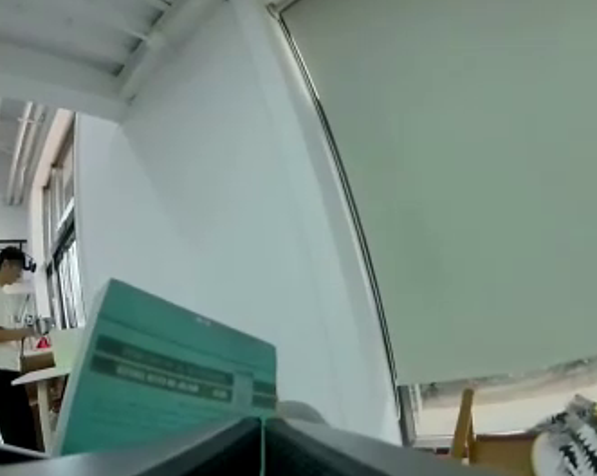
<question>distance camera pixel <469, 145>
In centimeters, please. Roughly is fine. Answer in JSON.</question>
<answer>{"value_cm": 85}</answer>
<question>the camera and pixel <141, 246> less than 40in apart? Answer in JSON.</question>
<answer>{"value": false}</answer>
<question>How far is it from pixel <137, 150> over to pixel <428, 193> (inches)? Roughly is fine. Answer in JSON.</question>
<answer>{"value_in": 65}</answer>
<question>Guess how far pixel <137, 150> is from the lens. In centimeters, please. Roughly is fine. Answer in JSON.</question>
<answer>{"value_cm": 158}</answer>
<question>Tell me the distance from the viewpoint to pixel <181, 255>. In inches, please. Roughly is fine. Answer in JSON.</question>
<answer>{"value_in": 50}</answer>
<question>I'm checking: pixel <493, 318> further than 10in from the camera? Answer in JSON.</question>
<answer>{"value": true}</answer>
